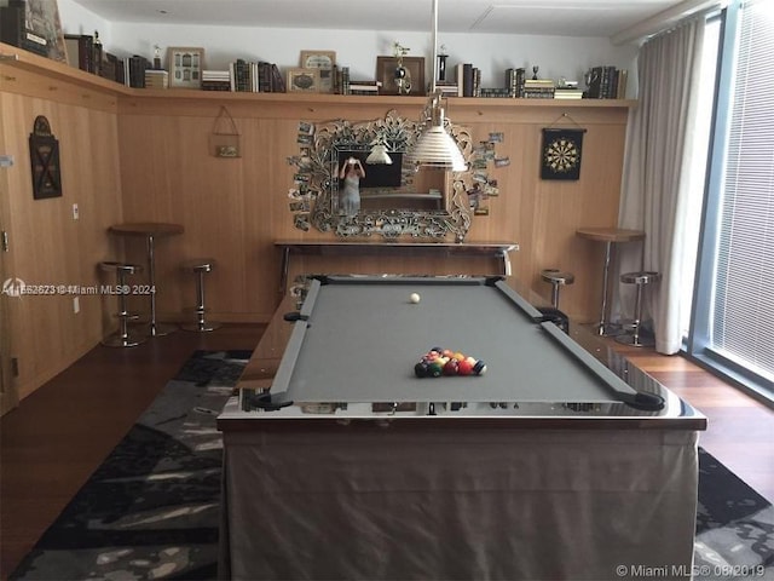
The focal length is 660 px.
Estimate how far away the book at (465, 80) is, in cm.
574.2
